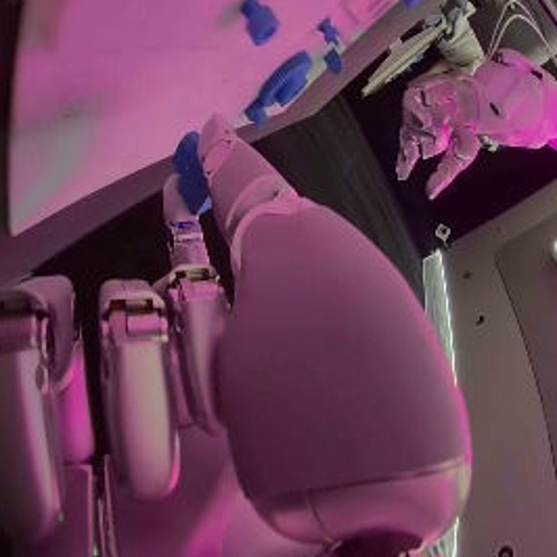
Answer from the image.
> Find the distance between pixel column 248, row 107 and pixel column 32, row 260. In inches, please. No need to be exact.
Just about 9 in.
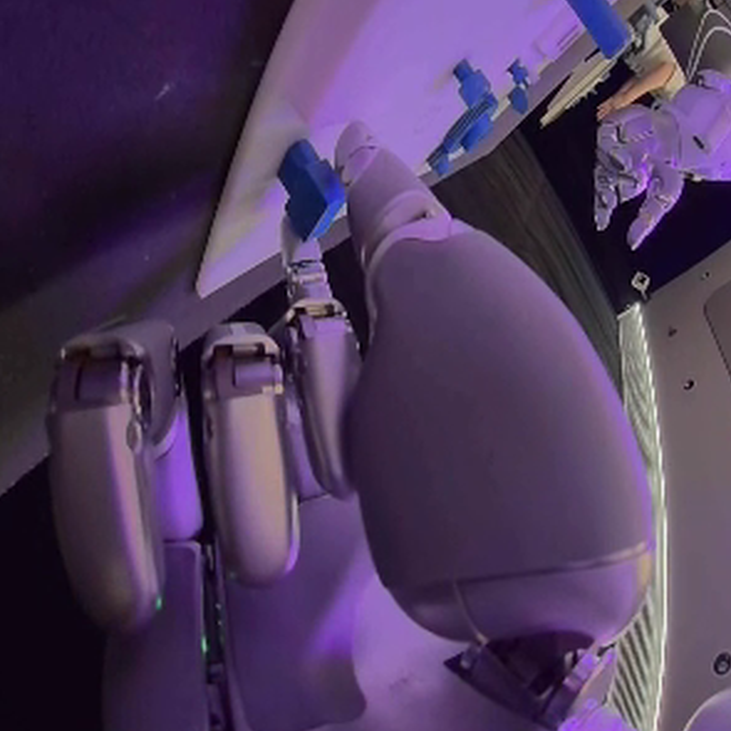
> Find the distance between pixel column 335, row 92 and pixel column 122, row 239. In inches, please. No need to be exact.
Just about 3 in.
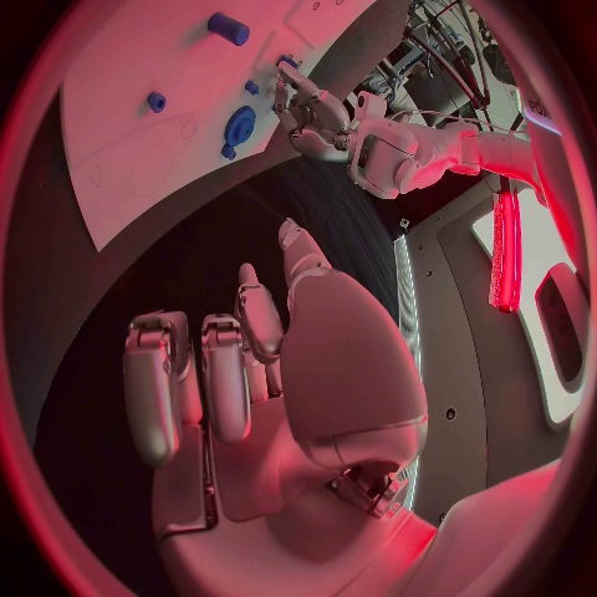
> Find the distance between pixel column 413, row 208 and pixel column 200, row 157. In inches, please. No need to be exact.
Just about 120 in.
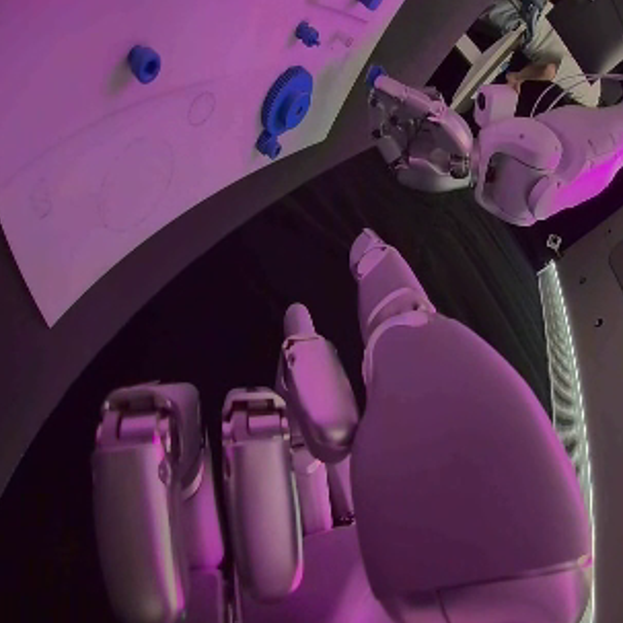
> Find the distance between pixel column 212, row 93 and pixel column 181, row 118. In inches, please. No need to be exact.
Just about 1 in.
